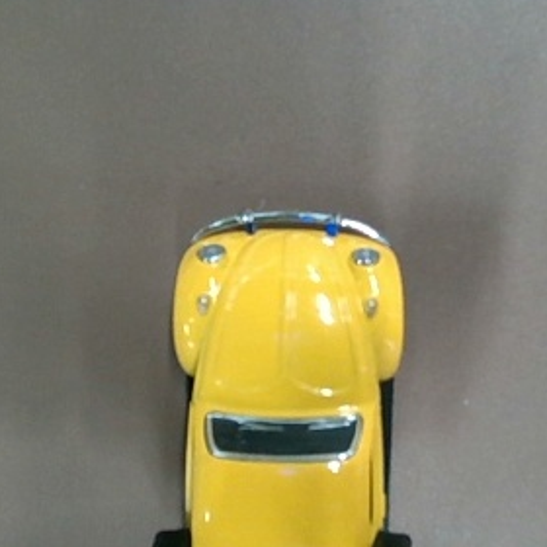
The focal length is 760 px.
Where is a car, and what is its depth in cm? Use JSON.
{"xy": [286, 307], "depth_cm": 14.3}
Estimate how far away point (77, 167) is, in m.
0.160
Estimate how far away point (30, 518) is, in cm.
17.2
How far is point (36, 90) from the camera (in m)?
0.158
